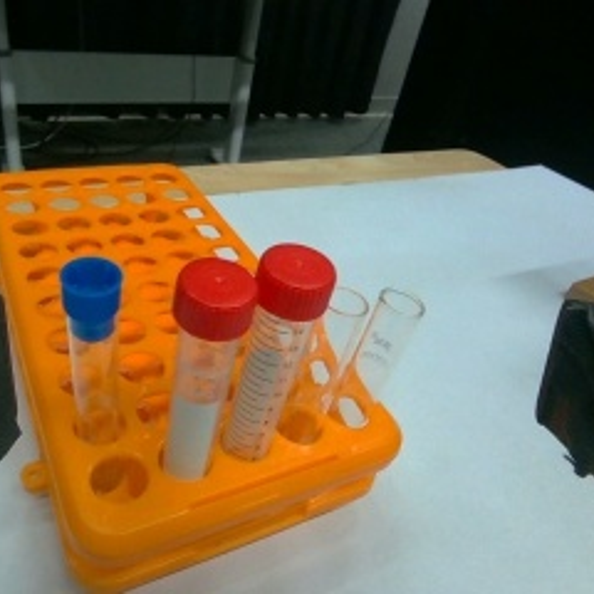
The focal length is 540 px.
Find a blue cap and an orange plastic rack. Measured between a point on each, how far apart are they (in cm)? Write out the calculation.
Blue cap: at (92, 275), depth ~ 14.2 cm
Orange plastic rack: at (147, 523), depth ~ 15.9 cm
Offset in the image plane ~ 7.4 cm
Depth offset = 15.9 - 14.2 = 1.7 cm
Total distance = sqrt(offset in the image plane**2 + depth offset**2) = sqrt(7.4**2 + 1.7**2) = 7.6 cm
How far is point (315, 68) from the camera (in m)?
2.33
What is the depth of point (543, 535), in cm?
23.0
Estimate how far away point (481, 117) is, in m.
1.29
